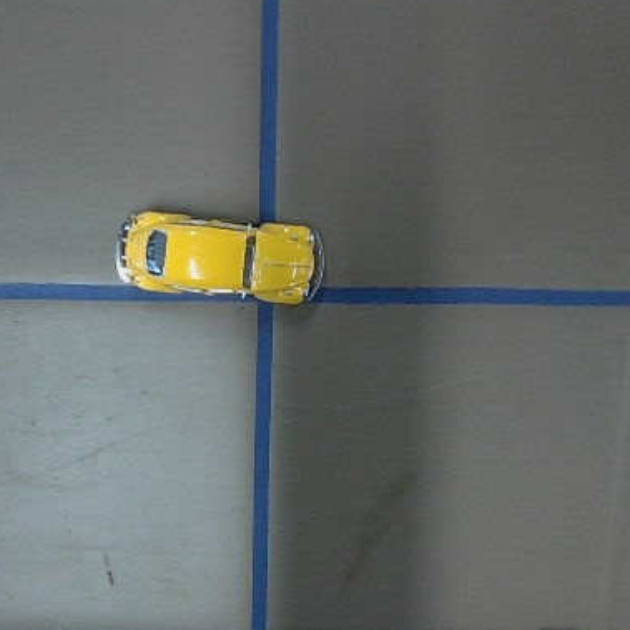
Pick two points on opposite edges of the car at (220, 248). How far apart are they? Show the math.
Real size ≈ 4.3 cm
Edge pixels: (216, 294), (223, 221)
Size in the image = √((223 − 216)² + (294 − 221)²) = 73 px
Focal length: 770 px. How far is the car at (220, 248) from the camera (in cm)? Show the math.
Depth = focal length × real size ÷ size in the image = 770 × 4.3 ÷ 73 = 45.4 cm
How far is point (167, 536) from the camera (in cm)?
51.9
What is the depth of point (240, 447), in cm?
50.8
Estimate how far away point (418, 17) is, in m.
0.46
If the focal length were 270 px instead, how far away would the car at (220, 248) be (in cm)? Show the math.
Depth = focal length × real size ÷ size in the image = 270 × 4.3 ÷ 73 = 15.9 cm
